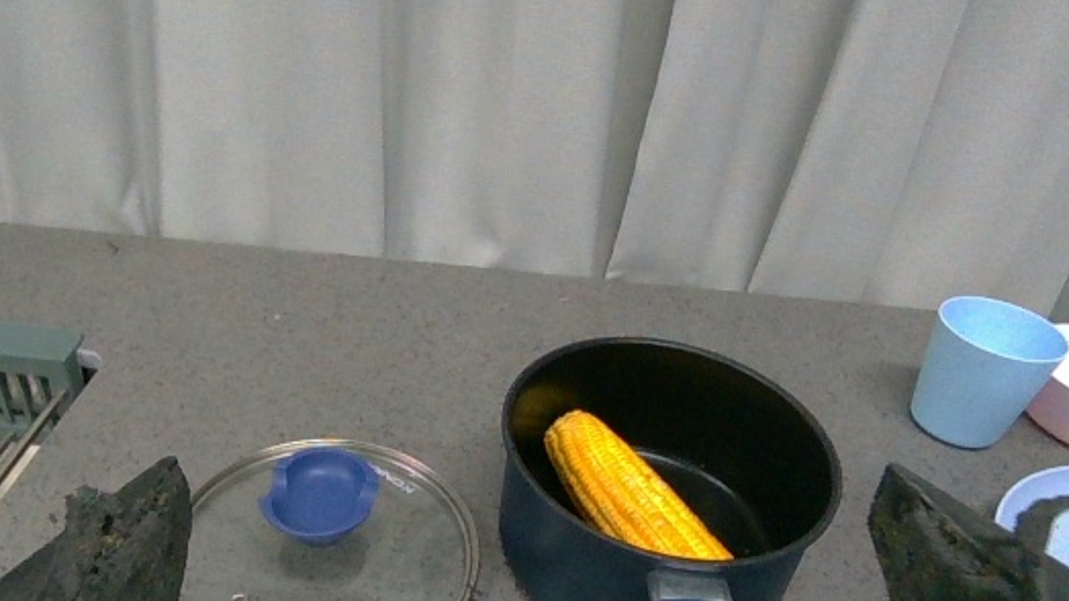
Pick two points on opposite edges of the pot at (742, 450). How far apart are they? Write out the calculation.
True span ~ 13.5 cm
Edge pixels: (508, 561), (785, 586)
Apparent span = sqrt((785 - 508)**2 + (586 - 561)**2) = 278 px
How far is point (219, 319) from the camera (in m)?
0.631
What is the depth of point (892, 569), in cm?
9.4
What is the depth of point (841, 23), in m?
0.587
